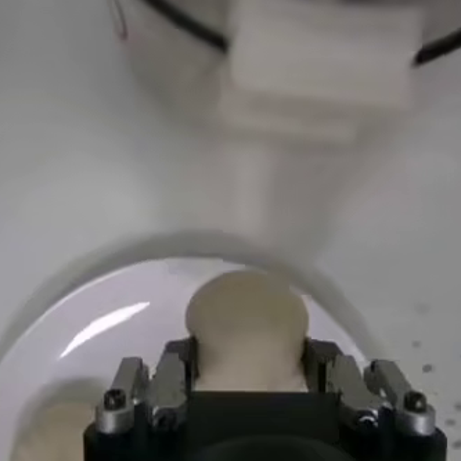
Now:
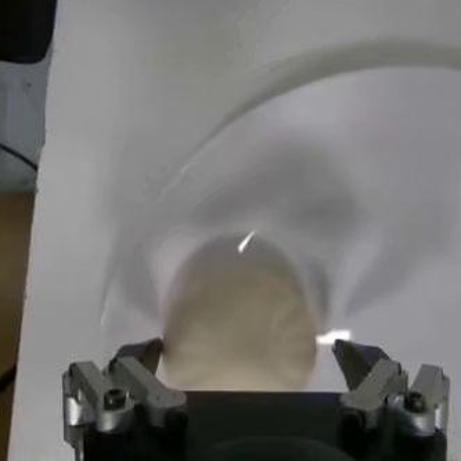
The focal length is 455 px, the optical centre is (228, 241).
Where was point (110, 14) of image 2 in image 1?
out of view
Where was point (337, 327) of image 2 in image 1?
hidden
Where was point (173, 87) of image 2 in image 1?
[20, 275]
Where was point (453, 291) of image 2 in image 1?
hidden
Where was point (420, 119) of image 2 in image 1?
[181, 287]
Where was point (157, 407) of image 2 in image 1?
on the gripper
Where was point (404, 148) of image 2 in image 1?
[175, 306]
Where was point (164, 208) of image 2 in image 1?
[10, 365]
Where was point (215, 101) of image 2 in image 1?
[50, 282]
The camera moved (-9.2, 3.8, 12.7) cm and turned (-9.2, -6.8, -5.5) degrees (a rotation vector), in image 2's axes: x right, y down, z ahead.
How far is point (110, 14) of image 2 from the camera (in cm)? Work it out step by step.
In image 1: out of view, so can't triangulate
Depth ≈ 25.1 cm
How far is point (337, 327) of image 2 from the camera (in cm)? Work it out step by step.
In image 1: hidden, so can't triangulate
Depth ≈ 24.7 cm
